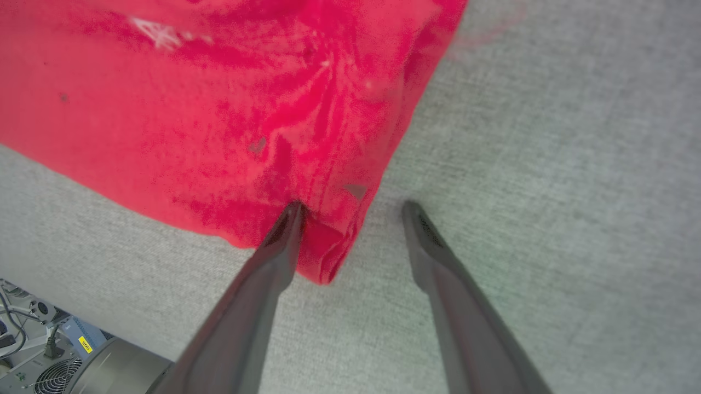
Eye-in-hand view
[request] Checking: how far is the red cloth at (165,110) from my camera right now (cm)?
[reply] About 9 cm
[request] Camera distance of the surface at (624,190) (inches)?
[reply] About 3 in
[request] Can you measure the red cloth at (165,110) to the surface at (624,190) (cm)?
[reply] About 15 cm
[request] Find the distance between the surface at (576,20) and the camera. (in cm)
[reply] About 7 cm
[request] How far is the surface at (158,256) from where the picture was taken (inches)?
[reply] About 5 in
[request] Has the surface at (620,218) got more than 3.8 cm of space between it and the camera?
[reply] Yes
